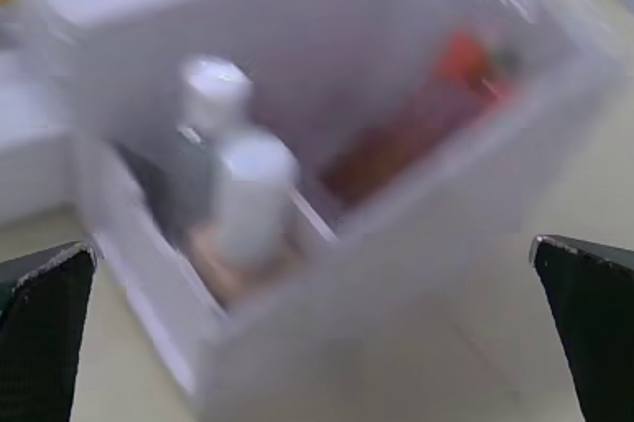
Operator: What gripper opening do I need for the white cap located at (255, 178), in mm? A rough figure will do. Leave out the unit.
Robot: 25
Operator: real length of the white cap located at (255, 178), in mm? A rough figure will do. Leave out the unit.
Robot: 48
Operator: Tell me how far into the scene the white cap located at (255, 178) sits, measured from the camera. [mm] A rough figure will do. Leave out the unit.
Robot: 201
